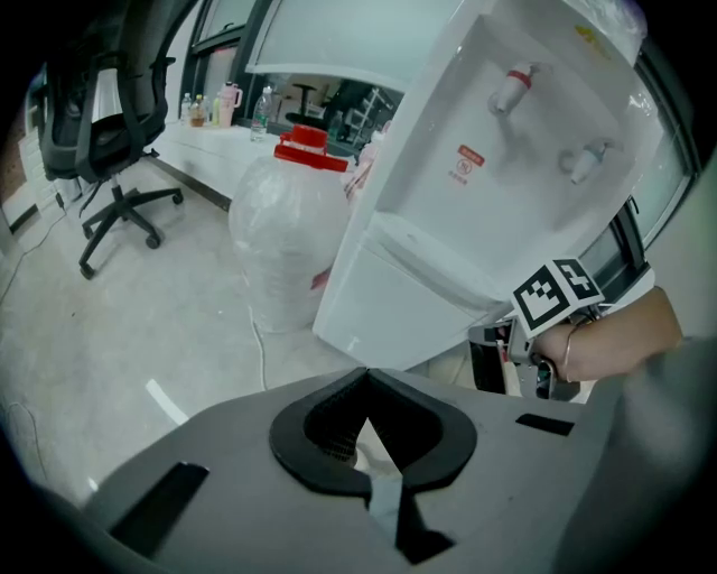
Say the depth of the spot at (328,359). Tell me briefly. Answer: Depth: 492 millimeters.
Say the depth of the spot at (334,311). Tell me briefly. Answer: Depth: 382 millimeters.
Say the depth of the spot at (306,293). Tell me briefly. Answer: Depth: 404 millimeters.
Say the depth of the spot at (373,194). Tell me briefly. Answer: Depth: 201 millimeters.
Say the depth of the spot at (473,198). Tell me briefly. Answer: Depth: 178 millimeters.
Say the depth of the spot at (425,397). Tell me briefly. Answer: Depth: 63 millimeters.
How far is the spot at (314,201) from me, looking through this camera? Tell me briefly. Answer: About 257 millimeters from the camera.
